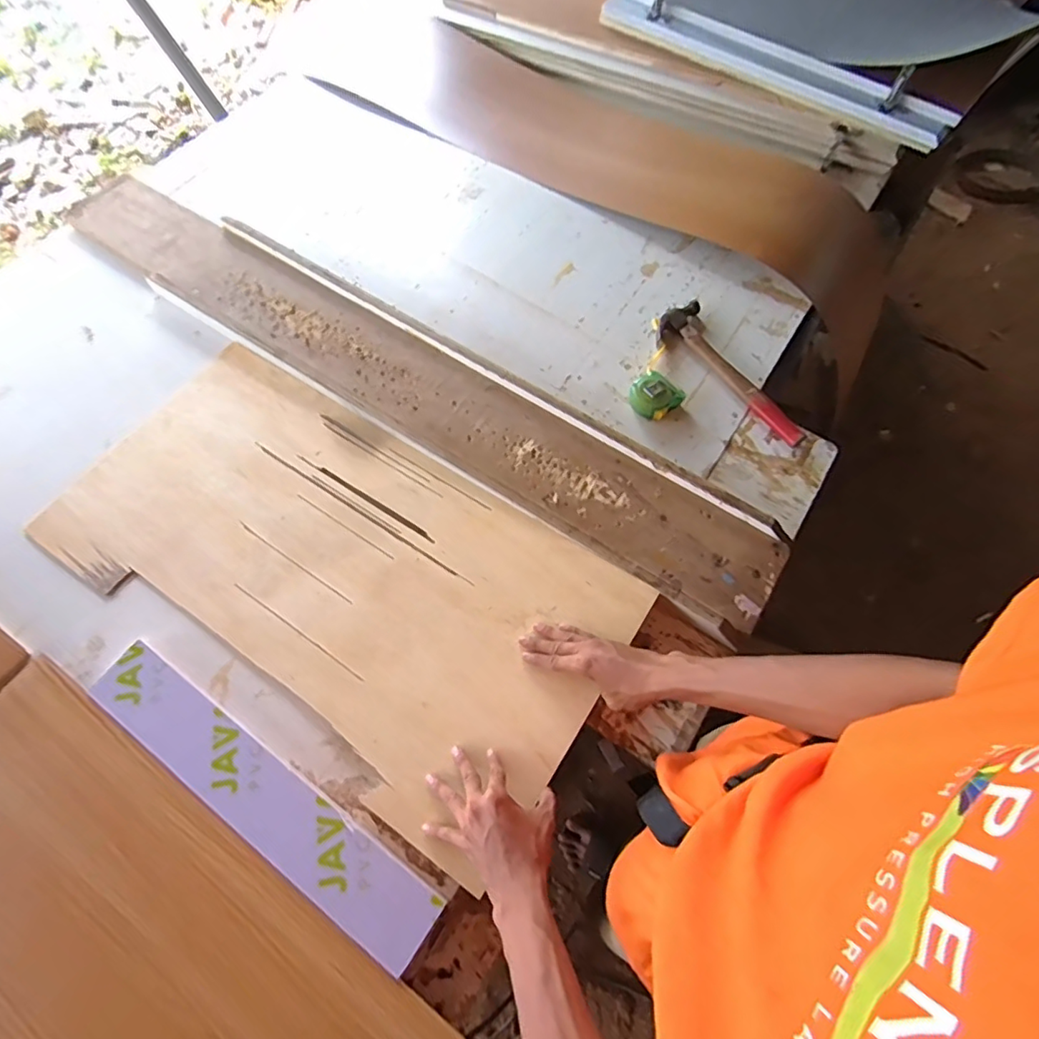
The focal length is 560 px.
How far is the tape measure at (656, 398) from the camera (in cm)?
86.1
